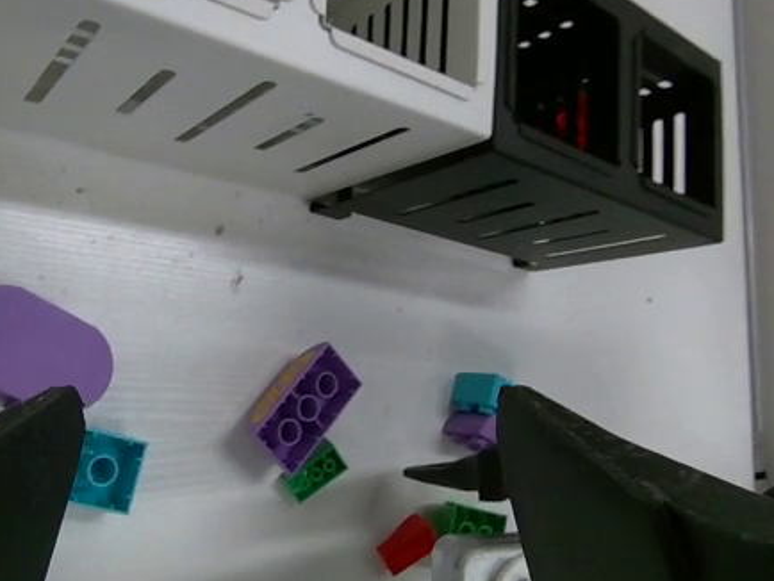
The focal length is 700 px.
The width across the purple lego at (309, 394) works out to 0.037 meters.
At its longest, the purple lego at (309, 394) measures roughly 0.059 meters.
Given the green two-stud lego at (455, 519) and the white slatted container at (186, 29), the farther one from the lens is the green two-stud lego.
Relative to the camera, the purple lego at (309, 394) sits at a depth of 0.350 meters.
